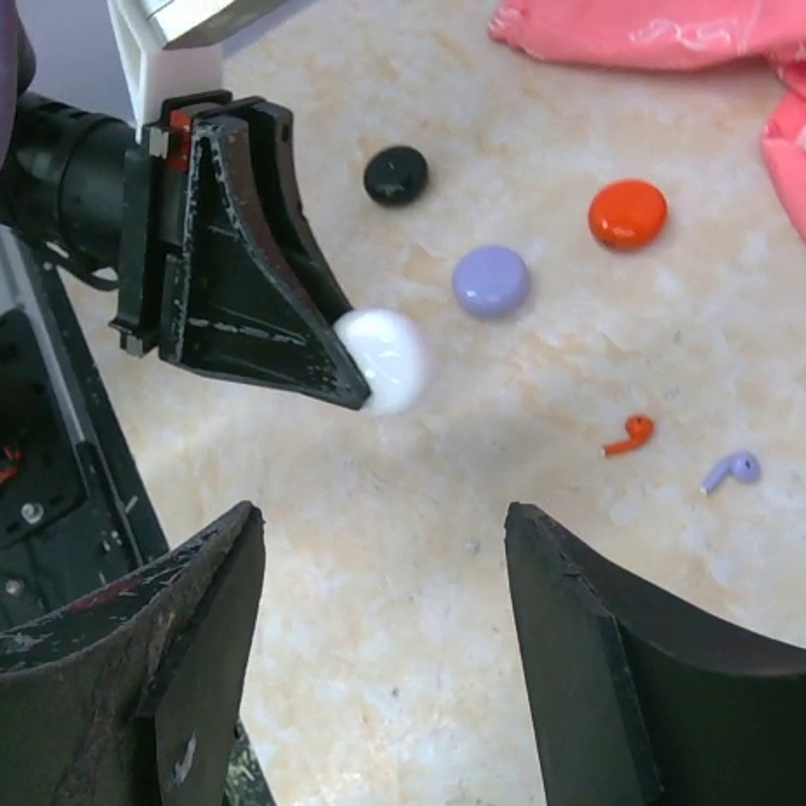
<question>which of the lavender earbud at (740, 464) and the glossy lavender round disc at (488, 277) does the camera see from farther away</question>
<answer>the glossy lavender round disc</answer>
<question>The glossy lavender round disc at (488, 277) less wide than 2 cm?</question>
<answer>no</answer>
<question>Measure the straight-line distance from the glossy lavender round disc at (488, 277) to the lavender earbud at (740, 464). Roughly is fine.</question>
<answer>7 in</answer>
